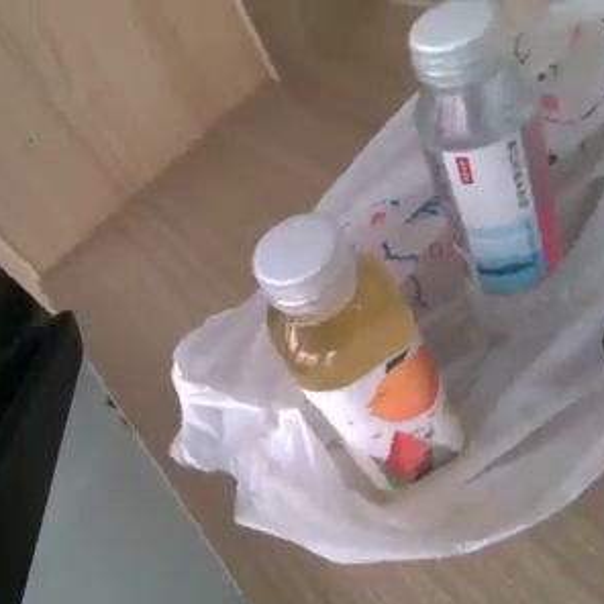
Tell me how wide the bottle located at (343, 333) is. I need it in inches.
2.3
